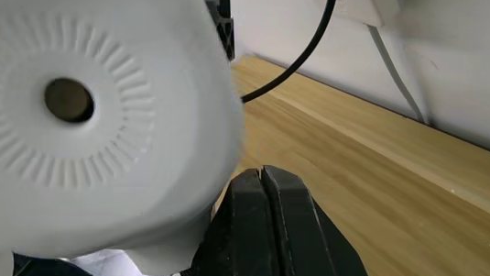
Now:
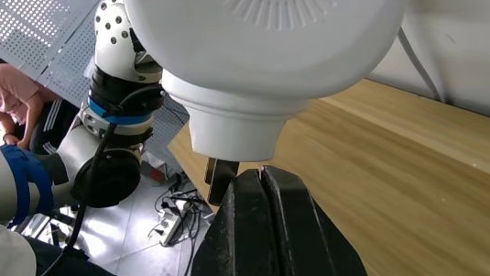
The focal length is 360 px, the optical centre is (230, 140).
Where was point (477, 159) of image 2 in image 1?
[455, 184]
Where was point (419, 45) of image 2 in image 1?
[404, 68]
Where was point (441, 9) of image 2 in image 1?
[425, 35]
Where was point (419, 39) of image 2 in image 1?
[405, 62]
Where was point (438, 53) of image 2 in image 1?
[422, 77]
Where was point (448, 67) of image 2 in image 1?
[432, 91]
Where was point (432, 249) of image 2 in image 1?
[407, 273]
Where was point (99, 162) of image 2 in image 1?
moved
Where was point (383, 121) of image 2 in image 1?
[366, 140]
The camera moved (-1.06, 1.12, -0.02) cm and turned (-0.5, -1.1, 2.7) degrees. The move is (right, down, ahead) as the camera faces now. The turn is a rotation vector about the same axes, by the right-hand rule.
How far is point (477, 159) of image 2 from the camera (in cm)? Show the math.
In image 1: (455, 184)
Lens distortion: small
Without the rotation = (455, 184) rotated by (0.5, 1.1, -2.7) degrees = (466, 170)
Shift in x = 466 − 477 = -11 px
Pixels from centre = 466 − 230 = 236 px
Depth = (focal length × move right − pixels from centre × move ahead) / shift = (360 × (-1.06) − 236 × (-0.02)) / (-11) = (-381.6 − (-4.72)) / (-11) = -376.88 / (-11) = 34.3 cm
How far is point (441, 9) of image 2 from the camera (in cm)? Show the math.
In image 1: (425, 35)
Lens distortion: small
Without the rotation = (425, 35) rotated by (0.5, 1.1, -2.7) degrees = (429, 21)
Shift in x = 429 − 441 = -12 px
Pixels from centre = 429 − 230 = 199 px
Depth = (focal length × move right − pixels from centre × move ahead) / shift = (360 × (-1.06) − 199 × (-0.02)) / (-12) = (-381.6 − (-3.98)) / (-12) = -377.62 / (-12) = 31.5 cm
